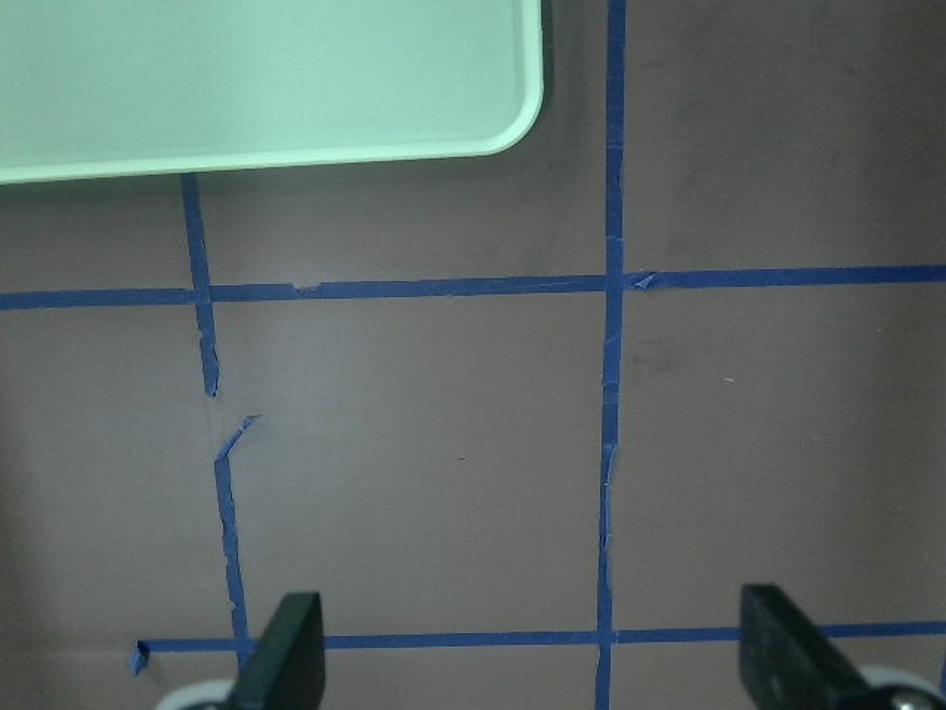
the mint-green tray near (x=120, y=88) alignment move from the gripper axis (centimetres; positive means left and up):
(21.1, 18.3)
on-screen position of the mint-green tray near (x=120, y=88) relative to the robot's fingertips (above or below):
above
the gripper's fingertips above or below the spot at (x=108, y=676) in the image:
above
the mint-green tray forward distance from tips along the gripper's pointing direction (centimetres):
23.6
